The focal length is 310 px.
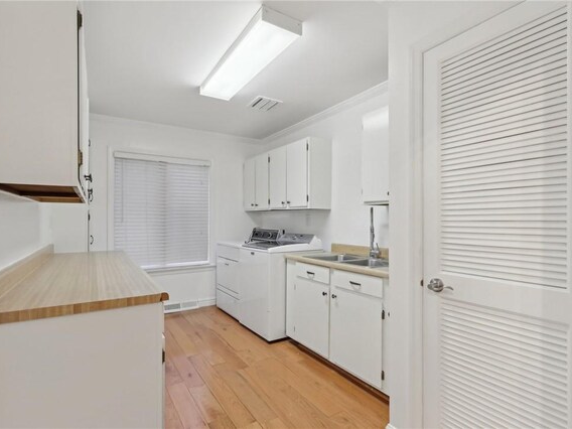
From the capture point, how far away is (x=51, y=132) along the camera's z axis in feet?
3.27

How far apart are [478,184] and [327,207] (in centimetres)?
211

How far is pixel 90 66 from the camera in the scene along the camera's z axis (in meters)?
2.46

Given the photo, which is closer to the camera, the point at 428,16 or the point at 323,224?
the point at 428,16

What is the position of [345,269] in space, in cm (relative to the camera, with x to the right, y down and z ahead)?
(47, 43, 243)

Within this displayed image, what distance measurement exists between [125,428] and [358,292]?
1682 millimetres

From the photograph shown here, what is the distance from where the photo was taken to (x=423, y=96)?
162cm

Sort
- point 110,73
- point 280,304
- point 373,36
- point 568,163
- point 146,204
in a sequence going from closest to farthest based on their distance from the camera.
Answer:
point 568,163 → point 373,36 → point 110,73 → point 280,304 → point 146,204

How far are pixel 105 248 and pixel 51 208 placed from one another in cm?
86

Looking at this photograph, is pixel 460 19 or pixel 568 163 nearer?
pixel 568 163

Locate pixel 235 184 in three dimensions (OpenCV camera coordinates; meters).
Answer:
(-0.77, -0.45, 4.65)

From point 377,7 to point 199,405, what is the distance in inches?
107

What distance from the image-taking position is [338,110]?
3.37m

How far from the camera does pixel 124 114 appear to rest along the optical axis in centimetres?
363

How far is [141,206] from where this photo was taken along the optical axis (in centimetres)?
397

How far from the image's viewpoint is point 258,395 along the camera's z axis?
2193 millimetres

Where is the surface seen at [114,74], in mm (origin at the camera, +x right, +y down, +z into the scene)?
(-1445, -1182, 2591)

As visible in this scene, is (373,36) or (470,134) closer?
(470,134)

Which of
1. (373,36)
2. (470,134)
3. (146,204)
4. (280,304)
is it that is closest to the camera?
(470,134)

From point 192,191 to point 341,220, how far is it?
2.17 meters

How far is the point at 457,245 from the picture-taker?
1484mm

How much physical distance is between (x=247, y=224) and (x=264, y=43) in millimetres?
3046

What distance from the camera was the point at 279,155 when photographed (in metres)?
3.82
